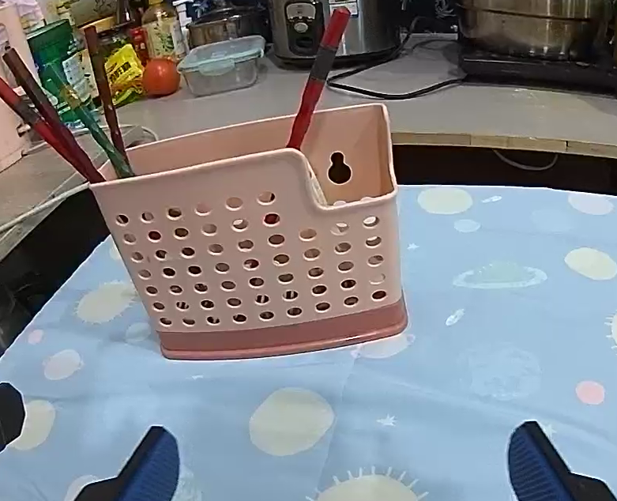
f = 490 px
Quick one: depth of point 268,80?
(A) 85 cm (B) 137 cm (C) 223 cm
(A)
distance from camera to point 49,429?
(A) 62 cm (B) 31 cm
(B)
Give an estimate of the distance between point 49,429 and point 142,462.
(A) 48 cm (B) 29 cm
(B)
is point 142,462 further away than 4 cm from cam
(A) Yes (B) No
(A)
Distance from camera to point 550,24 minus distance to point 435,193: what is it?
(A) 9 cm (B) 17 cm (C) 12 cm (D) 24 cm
(C)
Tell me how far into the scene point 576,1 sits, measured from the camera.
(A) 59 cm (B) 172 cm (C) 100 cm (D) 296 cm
(A)
